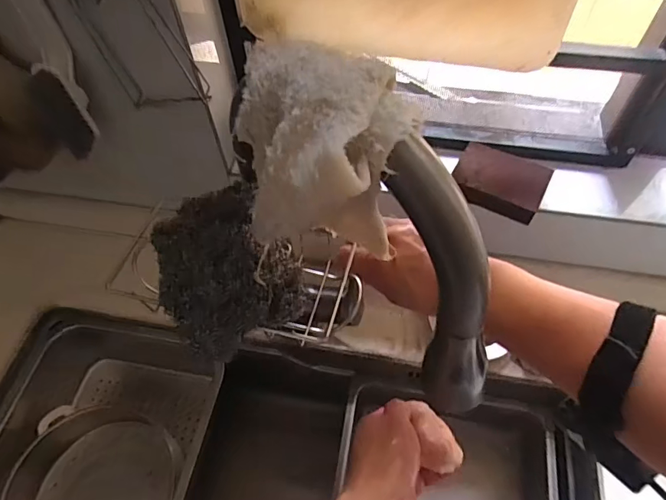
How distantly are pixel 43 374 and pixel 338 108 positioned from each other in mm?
617

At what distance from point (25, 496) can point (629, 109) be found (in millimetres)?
827

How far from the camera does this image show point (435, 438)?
1.306 ft

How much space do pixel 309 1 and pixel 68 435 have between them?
61.3 cm

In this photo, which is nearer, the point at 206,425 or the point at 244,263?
the point at 244,263

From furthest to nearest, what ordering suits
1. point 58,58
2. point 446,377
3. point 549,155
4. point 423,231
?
point 549,155 > point 58,58 > point 446,377 > point 423,231

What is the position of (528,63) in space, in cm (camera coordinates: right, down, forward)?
(16.7, -15.9, 39.3)

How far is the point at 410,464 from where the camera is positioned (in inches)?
13.64

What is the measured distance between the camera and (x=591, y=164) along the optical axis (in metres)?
0.518

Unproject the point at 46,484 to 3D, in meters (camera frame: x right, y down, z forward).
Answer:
(-0.371, 0.304, 0.596)

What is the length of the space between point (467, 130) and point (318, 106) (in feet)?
1.220

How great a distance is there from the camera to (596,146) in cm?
52.2

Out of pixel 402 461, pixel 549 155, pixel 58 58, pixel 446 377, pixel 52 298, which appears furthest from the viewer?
pixel 52 298

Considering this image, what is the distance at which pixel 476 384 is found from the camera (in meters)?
0.310

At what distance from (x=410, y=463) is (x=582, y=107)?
0.477 m

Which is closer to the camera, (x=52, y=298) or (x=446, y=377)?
(x=446, y=377)

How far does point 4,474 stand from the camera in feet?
1.915

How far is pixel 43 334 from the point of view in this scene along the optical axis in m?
0.612

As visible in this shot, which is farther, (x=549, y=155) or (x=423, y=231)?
(x=549, y=155)

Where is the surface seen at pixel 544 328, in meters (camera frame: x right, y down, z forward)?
(0.148, 0.055, 0.323)

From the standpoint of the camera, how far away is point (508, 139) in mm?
523

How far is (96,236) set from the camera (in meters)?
0.694

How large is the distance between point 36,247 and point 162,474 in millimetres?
345
